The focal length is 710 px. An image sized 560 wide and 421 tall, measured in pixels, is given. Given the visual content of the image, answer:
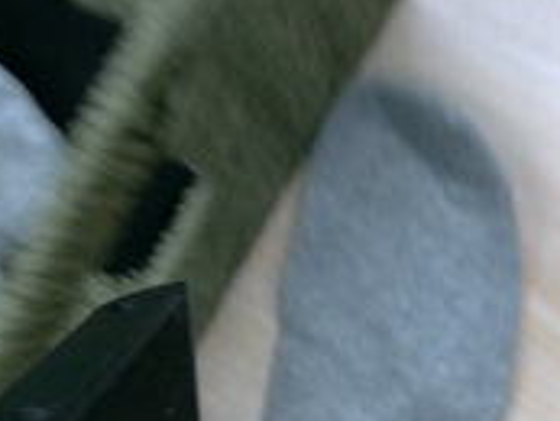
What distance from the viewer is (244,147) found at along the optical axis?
0.172m

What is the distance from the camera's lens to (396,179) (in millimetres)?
223

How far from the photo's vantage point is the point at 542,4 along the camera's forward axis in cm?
22.2

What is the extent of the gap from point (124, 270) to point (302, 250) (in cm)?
5.5

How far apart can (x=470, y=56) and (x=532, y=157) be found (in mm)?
38

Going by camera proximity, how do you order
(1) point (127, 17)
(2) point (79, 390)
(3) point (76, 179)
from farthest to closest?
(1) point (127, 17)
(3) point (76, 179)
(2) point (79, 390)

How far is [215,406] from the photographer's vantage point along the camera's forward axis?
0.772ft

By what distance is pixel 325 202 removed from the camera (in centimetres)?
22.7

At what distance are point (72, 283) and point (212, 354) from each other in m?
0.115

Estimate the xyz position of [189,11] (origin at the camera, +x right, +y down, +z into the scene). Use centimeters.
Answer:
(-1.3, -3.1, 11.7)

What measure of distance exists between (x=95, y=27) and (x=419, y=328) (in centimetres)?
12.8

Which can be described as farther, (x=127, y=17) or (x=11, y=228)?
(x=127, y=17)

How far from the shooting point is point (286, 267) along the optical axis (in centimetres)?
23.0

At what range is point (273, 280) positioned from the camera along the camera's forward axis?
0.768 feet

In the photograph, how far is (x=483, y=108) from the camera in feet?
0.734

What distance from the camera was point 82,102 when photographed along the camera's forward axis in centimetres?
21.2

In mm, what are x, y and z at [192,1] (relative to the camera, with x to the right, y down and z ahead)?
(-13, -32, 117)

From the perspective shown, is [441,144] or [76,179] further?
[441,144]

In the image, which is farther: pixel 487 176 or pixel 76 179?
pixel 487 176

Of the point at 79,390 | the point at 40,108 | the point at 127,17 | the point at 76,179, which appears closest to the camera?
the point at 79,390

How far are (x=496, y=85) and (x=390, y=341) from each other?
8.9cm

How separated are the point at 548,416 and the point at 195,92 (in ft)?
0.506

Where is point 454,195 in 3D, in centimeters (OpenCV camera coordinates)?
(5.5, -0.5, 21.9)
